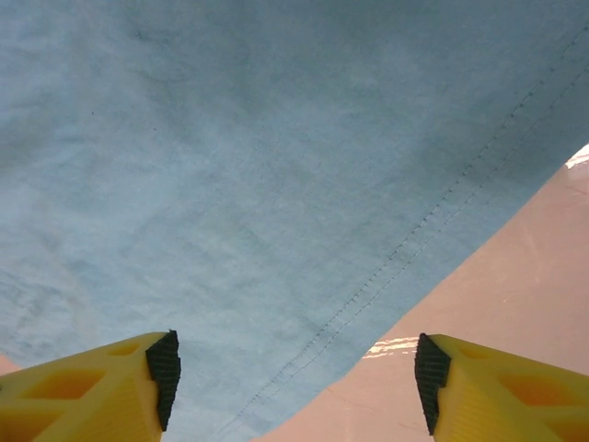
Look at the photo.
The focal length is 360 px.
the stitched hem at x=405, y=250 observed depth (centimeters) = 13.9
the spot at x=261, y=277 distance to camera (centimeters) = 17.0
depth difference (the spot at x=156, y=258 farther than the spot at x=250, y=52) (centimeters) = 6.9
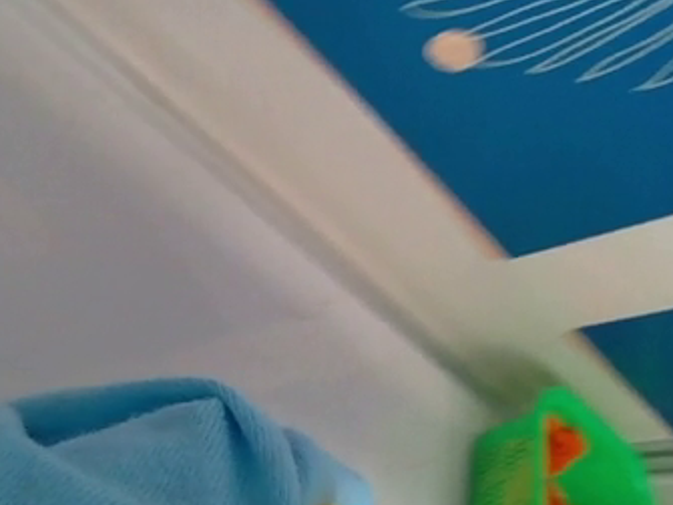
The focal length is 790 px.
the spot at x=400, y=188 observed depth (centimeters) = 68.6
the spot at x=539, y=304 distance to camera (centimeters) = 78.5
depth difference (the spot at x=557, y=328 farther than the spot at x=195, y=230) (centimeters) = 18.9
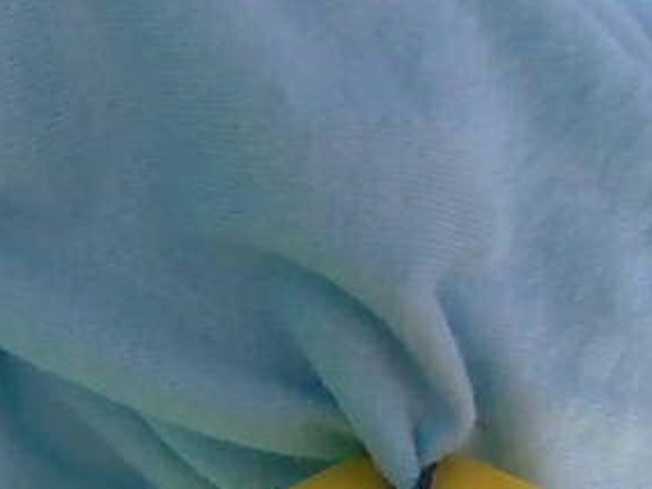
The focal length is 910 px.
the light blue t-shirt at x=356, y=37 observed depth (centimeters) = 9.0
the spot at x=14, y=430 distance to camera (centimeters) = 11.3
